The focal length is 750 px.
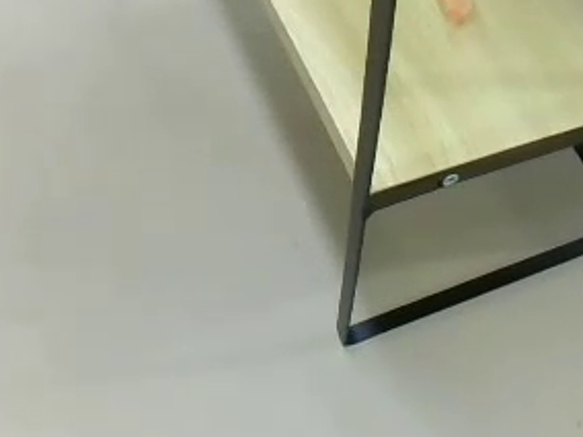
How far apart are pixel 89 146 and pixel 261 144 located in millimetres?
125

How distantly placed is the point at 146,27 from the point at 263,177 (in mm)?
175

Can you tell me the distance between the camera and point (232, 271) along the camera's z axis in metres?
0.454

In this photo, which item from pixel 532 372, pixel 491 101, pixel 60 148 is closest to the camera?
pixel 491 101

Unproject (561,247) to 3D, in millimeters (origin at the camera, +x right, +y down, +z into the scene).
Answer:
(161, 14, 429)

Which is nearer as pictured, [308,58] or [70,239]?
[308,58]

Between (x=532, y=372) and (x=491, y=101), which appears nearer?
(x=491, y=101)

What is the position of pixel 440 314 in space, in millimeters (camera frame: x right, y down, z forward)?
(86, 54, 423)

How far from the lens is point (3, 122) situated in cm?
54.5

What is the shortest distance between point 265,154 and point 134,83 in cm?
12.4

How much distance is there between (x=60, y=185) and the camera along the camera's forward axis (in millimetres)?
506

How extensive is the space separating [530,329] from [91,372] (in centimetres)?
26.2

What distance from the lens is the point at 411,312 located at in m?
0.423

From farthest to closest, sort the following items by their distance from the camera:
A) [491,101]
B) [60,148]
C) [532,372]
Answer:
[60,148] → [532,372] → [491,101]

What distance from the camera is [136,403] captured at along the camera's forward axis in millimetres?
422

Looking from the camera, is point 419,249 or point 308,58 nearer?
point 308,58

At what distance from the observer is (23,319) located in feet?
1.511

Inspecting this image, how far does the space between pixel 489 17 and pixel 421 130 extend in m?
0.069

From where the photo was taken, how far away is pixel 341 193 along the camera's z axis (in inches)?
18.48

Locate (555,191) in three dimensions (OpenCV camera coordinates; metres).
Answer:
(0.165, -0.020, 0.452)

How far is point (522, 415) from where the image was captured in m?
0.387

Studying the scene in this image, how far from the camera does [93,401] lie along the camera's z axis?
1.398 feet

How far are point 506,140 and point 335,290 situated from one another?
0.601 feet
